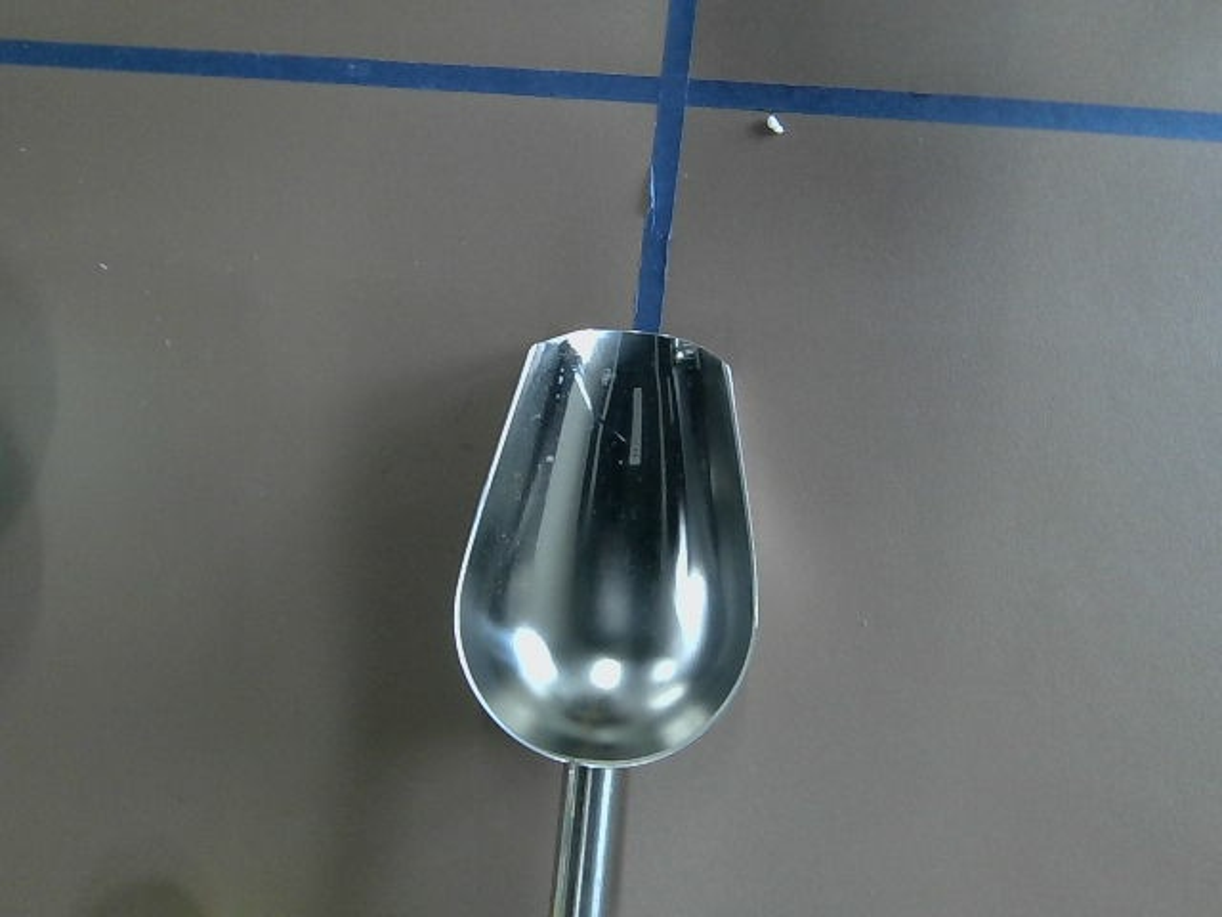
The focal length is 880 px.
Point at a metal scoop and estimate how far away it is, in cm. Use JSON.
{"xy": [606, 574], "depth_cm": 29.8}
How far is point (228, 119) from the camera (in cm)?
34.0
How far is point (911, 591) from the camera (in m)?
0.311
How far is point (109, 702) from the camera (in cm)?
34.2
